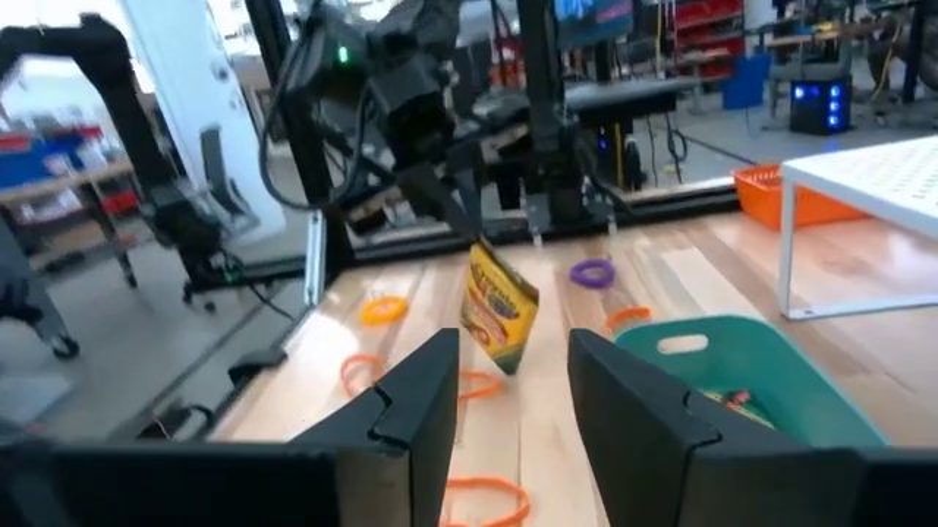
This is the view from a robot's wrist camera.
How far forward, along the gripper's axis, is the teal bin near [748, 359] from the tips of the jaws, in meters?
Approx. 0.18 meters

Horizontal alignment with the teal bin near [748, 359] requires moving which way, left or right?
Right

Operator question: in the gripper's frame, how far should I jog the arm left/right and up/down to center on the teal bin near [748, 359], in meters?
Right 0.17 meters, then down 0.11 meters

